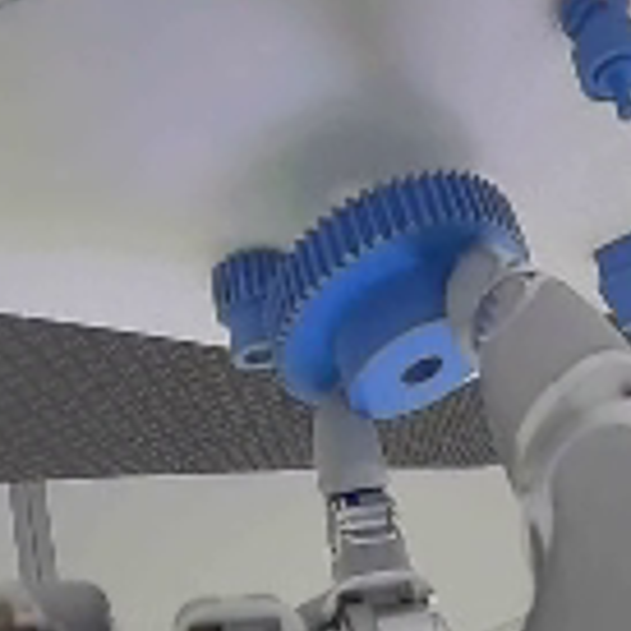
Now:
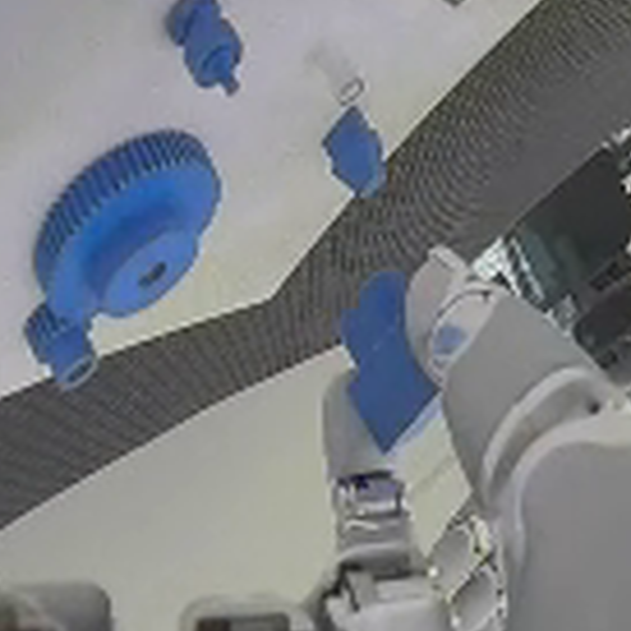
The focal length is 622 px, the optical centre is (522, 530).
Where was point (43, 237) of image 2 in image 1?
[296, 166]
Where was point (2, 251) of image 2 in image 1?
[241, 150]
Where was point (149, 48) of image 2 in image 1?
[535, 7]
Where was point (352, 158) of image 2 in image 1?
[621, 284]
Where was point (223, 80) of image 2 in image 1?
[617, 98]
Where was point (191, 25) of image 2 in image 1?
[593, 13]
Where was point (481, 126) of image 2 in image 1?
out of view
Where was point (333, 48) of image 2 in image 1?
out of view
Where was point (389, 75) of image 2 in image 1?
out of view
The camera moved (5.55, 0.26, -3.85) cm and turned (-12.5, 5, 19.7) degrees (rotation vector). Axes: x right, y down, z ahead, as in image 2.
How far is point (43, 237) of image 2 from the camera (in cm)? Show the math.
Match in image 1: (296, 166)
Lens distortion: too large to triangulate
Depth by eye ~ 13.8 cm
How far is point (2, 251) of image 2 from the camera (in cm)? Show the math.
Match in image 1: (241, 150)
Lens distortion: too large to triangulate
Depth by eye ~ 12.8 cm
